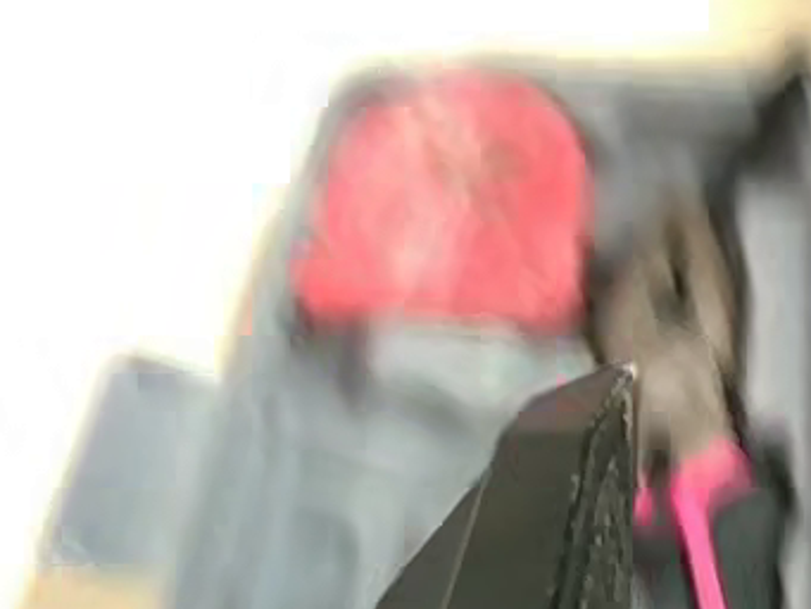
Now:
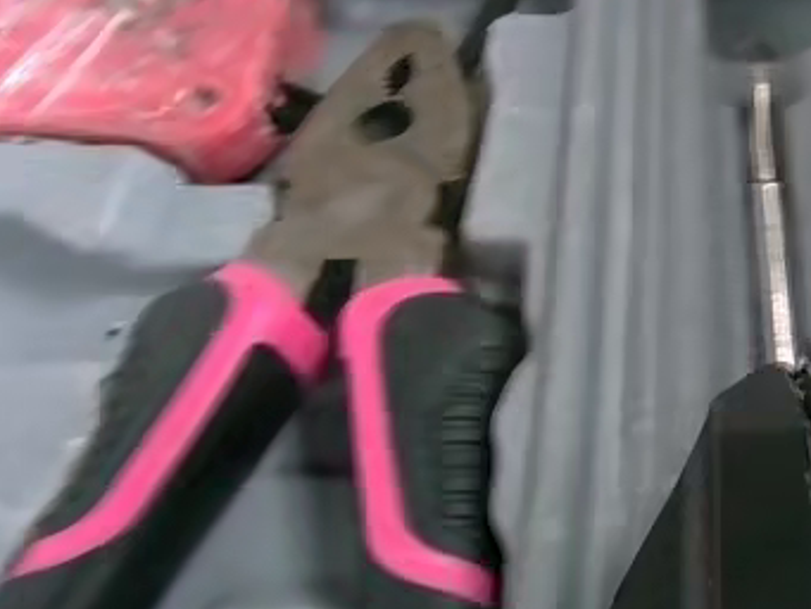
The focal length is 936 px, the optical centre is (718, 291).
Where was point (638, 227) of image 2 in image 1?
out of view
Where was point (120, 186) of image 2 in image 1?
[489, 356]
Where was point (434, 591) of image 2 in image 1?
out of view
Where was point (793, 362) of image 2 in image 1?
out of view
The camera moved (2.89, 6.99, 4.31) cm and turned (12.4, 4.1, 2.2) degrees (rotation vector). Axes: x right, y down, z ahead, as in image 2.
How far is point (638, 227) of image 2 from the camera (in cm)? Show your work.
Same point in image 1: out of view, so can't triangulate
Depth by eye ≈ 12.8 cm
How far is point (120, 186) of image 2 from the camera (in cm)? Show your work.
Same point in image 1: (489, 356)
Lens distortion: too large to triangulate
Depth by eye ≈ 13.3 cm
